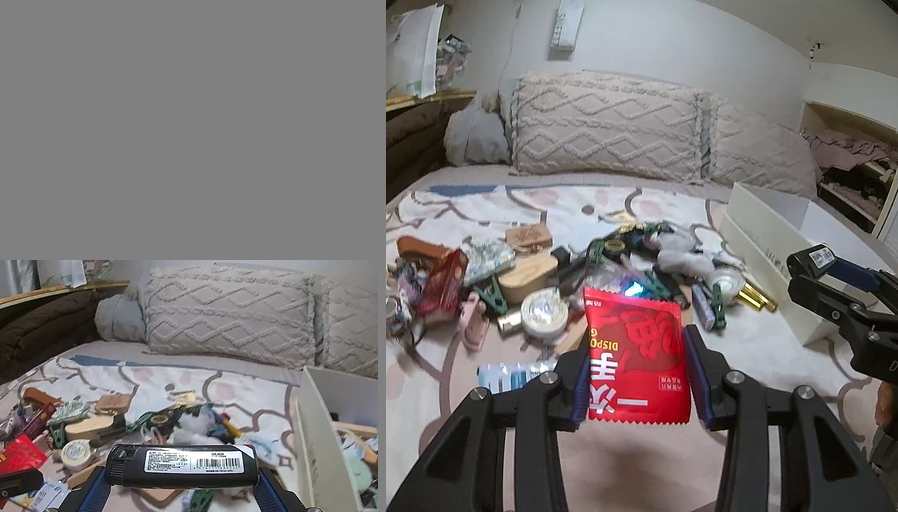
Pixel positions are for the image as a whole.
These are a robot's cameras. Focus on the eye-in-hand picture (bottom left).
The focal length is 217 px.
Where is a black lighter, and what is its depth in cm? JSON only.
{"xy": [182, 464], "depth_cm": 10.6}
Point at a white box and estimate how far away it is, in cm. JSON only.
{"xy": [362, 398], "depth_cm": 31.8}
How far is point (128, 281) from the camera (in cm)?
121.4
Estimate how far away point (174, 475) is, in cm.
10.2
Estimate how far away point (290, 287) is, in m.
0.626
